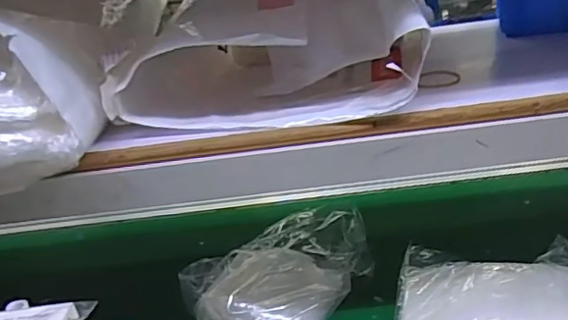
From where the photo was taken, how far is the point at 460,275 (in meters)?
0.531

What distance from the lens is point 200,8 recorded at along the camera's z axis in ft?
1.644

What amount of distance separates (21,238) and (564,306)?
0.761m

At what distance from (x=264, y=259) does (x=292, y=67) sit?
22.8 cm

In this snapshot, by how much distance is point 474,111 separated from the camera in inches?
17.02

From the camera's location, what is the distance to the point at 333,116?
45.3cm

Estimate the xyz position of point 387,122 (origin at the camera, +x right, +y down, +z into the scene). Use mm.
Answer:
(86, -30, 444)

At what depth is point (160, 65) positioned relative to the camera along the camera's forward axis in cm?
57.9

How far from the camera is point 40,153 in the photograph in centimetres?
44.3

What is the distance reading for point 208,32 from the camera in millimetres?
475

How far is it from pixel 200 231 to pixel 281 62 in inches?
14.18

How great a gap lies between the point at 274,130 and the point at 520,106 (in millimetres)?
200

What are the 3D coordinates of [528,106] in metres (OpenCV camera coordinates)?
(0.196, -0.043, 0.420)

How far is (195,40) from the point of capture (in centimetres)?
47.5

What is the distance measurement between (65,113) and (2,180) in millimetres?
68

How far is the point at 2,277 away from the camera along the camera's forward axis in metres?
0.816

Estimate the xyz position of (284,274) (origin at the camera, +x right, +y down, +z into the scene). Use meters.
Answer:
(0.003, 0.131, 0.626)

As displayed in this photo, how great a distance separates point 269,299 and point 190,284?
0.083 m
